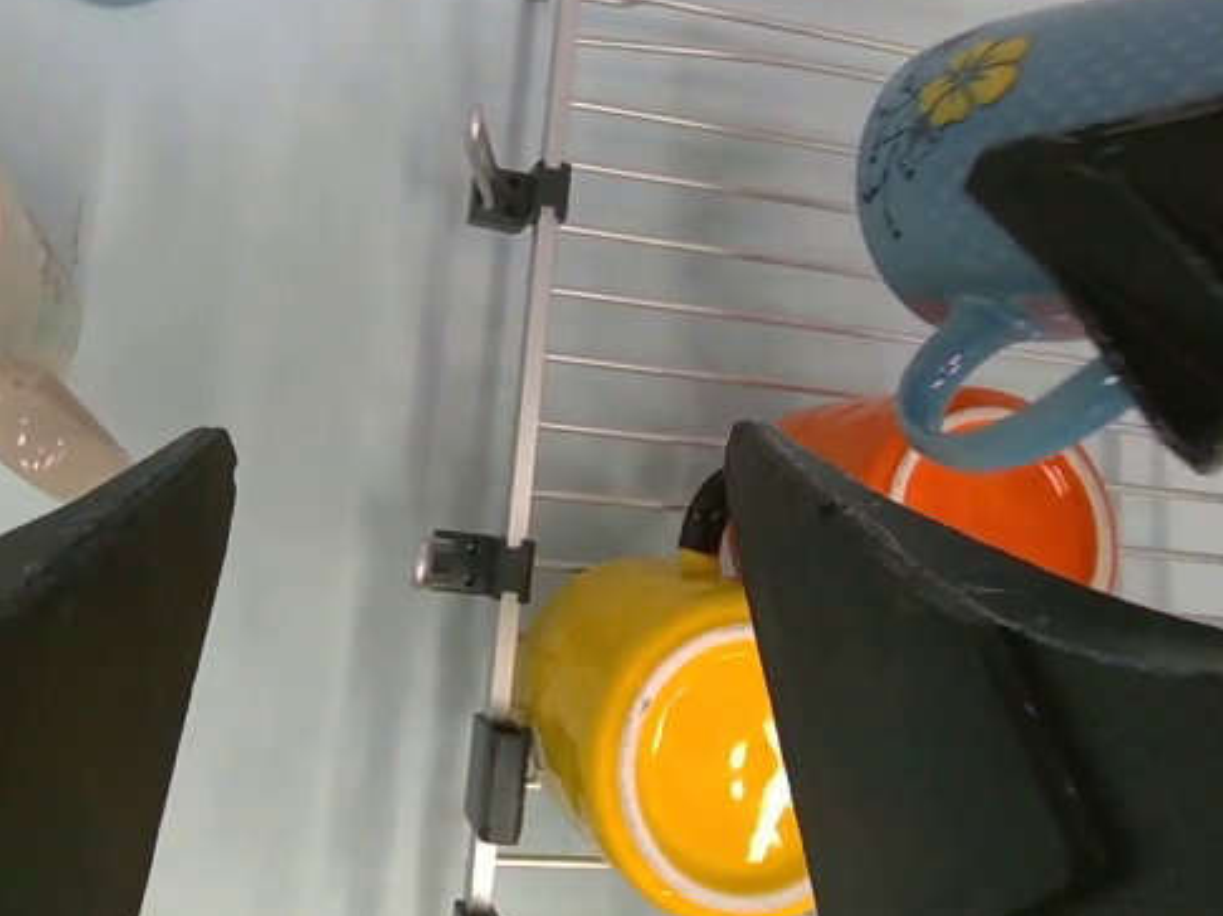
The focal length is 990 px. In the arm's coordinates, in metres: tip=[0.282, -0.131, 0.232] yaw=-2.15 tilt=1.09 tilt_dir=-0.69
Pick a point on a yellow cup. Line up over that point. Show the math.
Yellow cup: pixel (645, 703)
Spot straight below the gripper: (368, 496)
Offset right in the image ≈ 0.059 m
Offset up in the image ≈ -0.055 m
Image right, in the arm's axes = (cos(yaw), sin(yaw)) = (cos(-2.15), sin(-2.15)) = (-0.547, -0.837)
Image up, in the arm's axes = (-sin(yaw), cos(yaw)) = (0.837, -0.547)
Move = offset right × image right + offset up × image up = 0.059 × (-0.547, -0.837) + (-0.055) × (0.837, -0.547) = (-0.078, -0.019) m
New position = tip + move = (0.282, -0.131) + (-0.078, -0.019) = (0.204, -0.150) m
Distance to move = √((-0.078)² + (-0.019)²) = 0.080 m
Lined up already (within 0.02 m)? 0.080 ≥ 0.02, so no
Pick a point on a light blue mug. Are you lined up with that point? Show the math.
Light blue mug: pixel (1153, 49)
Spot straight below the gripper: (368, 496)
Offset right in the image ≈ 0.133 m
Offset up in the image ≈ 0.078 m
Image right, in the arm's axes = (cos(yaw), sin(yaw)) = (cos(-2.15), sin(-2.15)) = (-0.547, -0.837)
Image up, in the arm's axes = (-sin(yaw), cos(yaw)) = (0.837, -0.547)
Move = offset right × image right + offset up × image up = 0.133 × (-0.547, -0.837) + 0.078 × (0.837, -0.547) = (-0.007, -0.154) m
New position = tip + move = (0.282, -0.131) + (-0.007, -0.154) = (0.275, -0.285) m
Distance to move = √((-0.007)² + (-0.154)²) = 0.154 m
Lined up (within 0.02 m)? 0.154 ≥ 0.02, so no
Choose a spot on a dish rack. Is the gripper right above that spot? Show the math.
Dish rack: pixel (708, 293)
Spot straight below the gripper: (368, 496)
Offset right in the image ≈ 0.137 m
Offset up in the image ≈ 0.081 m
Image right, in the arm's axes = (cos(yaw), sin(yaw)) = (cos(-2.15), sin(-2.15)) = (-0.547, -0.837)
Image up, in the arm's axes = (-sin(yaw), cos(yaw)) = (0.837, -0.547)
Move = offset right × image right + offset up × image up = 0.137 × (-0.547, -0.837) + 0.081 × (0.837, -0.547) = (-0.007, -0.159) m
New position = tip + move = (0.282, -0.131) + (-0.007, -0.159) = (0.275, -0.290) m
Distance to move = √((-0.007)² + (-0.159)²) = 0.159 m
Lined up (within 0.02 m)? 0.159 ≥ 0.02, so no
